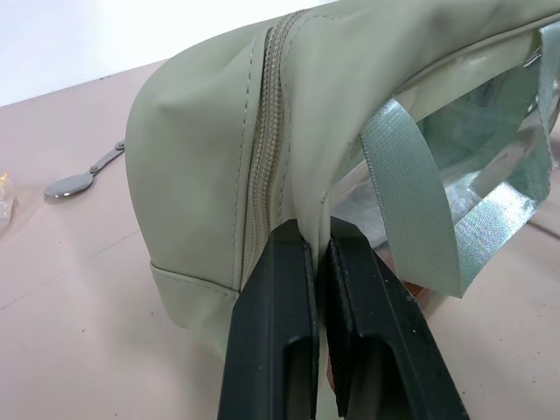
Operator: distance camera the spot at pixel (393, 129)
Use mm.
Robot: 85 mm
Operator: What is the depth value of the spot at pixel (256, 119)? Use mm.
Robot: 94 mm
Operator: Based on this photo, what's the distance between the spot at pixel (300, 28) and the spot at pixel (373, 102)? Use mm.
Robot: 30 mm
Operator: Compute the depth of the spot at pixel (373, 102) in camera coordinates. Use mm.
Robot: 80 mm
Operator: Camera-to-spot at pixel (278, 176) range? Use mm.
Robot: 97 mm
Operator: The spot at pixel (301, 118) — depth? Use mm.
Robot: 83 mm
Operator: Taking 200 mm as the threshold, is the spot at pixel (383, 193) beyond it from the camera? Reply YES or NO.
Robot: NO
